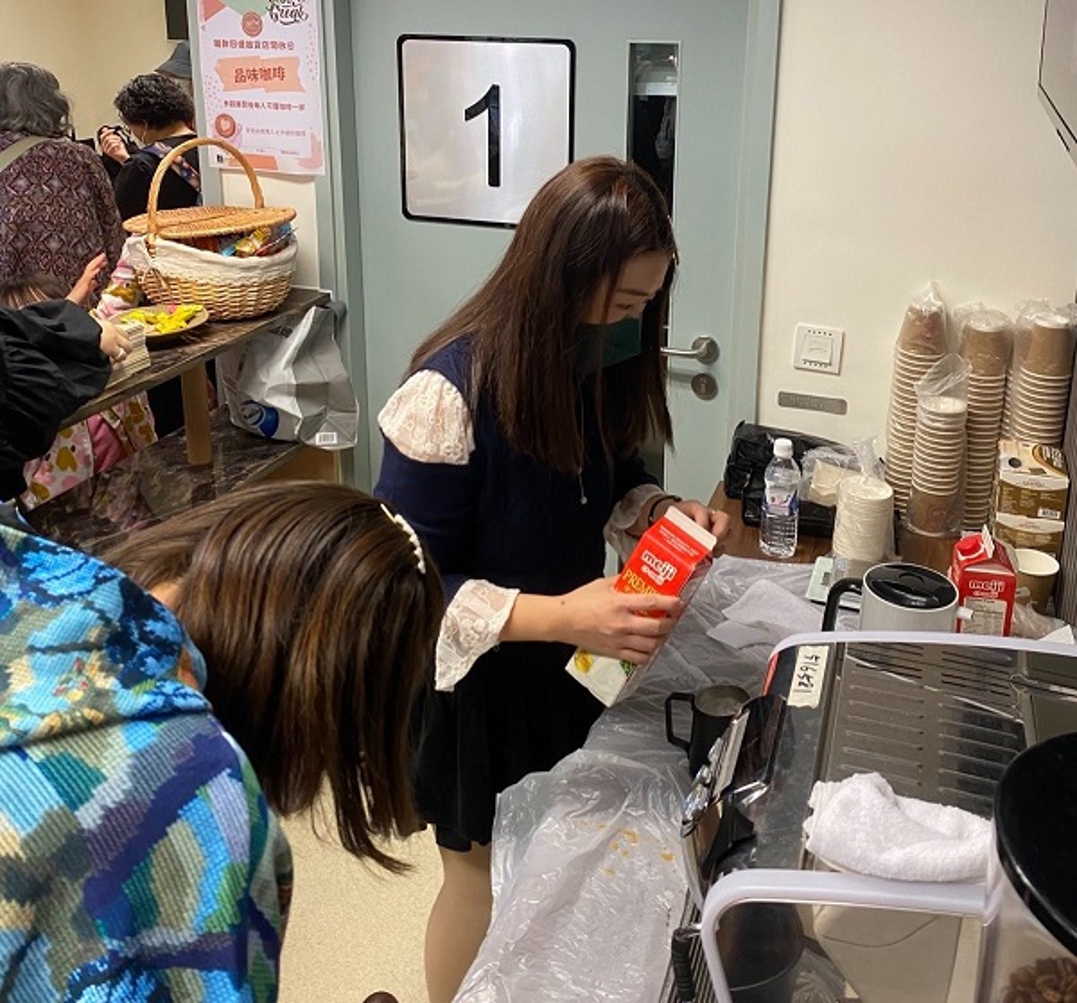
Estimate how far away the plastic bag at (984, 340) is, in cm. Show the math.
Edge pixels: (983, 305), (983, 375)
Actual span ≈ 11.8 cm
Span in the image = 375 - 305 = 70 px
Focal length ≈ 1210 px
Distance = focal length * actual span / span in the image = 1210 * 11.8 / 70 = 204.0 cm
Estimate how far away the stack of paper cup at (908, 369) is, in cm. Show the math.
Edge pixels: (931, 285), (898, 512)
Actual span ≈ 40.6 cm
Span in the image = sqrt((931 - 898)^2 + (512 - 285)^2) = 229 px
Distance = focal length * actual span / span in the image = 1210 * 40.6 / 229 = 214.5 cm
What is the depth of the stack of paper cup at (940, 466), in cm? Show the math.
Edge pixels: (943, 396), (932, 536)
Actual span ≈ 23.1 cm
Span in the image = sqrt((943 - 932)^2 + (536 - 396)^2) = 140 px
Distance = focal length * actual span / span in the image = 1210 * 23.1 / 140 = 199.7 cm
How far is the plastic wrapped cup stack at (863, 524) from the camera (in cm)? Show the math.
Edge pixels: (863, 474), (863, 563)
Actual span ≈ 13.6 cm
Span in the image = 563 - 474 = 89 px
Distance = focal length * actual span / span in the image = 1210 * 13.6 / 89 = 184.9 cm
